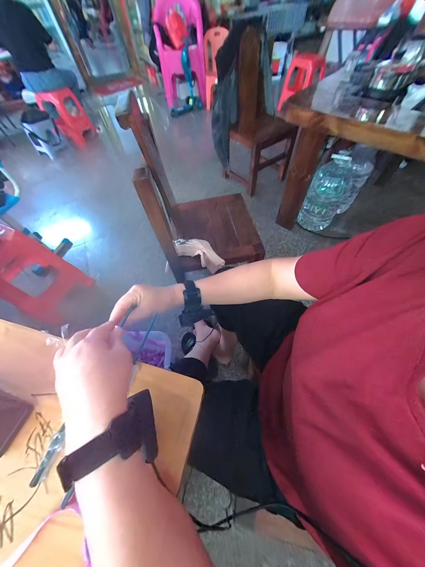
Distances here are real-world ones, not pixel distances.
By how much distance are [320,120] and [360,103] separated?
0.32 m

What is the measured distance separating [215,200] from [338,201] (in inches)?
32.57

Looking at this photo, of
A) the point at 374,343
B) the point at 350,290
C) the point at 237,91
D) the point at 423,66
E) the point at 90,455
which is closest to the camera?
the point at 90,455

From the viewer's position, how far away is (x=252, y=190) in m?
1.62

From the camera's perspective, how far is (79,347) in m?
0.21

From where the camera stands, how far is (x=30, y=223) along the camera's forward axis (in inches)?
66.76

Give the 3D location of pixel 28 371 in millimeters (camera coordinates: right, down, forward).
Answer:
(-287, 137, 293)

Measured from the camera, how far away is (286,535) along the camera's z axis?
1.297ft

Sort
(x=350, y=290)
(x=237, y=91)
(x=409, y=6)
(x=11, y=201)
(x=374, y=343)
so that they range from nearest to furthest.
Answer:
(x=374, y=343), (x=350, y=290), (x=11, y=201), (x=237, y=91), (x=409, y=6)

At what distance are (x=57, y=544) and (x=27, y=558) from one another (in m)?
0.03

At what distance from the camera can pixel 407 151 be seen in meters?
0.66

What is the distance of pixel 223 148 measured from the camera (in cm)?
156.1

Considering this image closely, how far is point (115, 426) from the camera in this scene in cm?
17.6

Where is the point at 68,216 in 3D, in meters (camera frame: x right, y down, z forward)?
(-1.417, -0.662, 1.853)

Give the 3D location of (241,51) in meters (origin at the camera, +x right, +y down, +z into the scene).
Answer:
(0.170, -1.372, 1.112)

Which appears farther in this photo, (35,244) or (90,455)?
(35,244)

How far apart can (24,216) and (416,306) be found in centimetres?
243.7

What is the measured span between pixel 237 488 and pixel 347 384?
14.35 inches

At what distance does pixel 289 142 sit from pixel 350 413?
1758 mm

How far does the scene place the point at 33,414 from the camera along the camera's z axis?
26.0 cm

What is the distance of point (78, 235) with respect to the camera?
6.528 ft

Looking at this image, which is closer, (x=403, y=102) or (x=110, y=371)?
(x=110, y=371)

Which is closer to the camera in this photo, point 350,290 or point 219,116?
point 350,290
